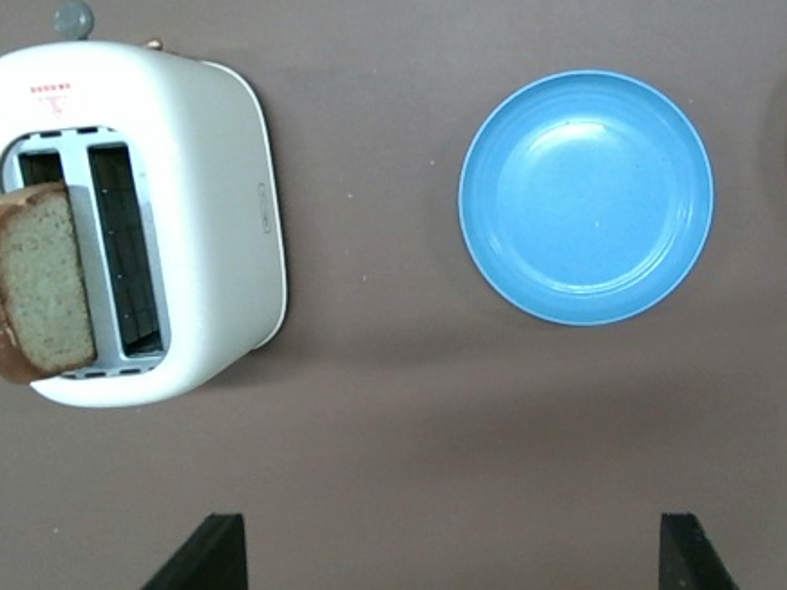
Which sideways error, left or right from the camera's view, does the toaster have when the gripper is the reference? left
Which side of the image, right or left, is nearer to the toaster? left
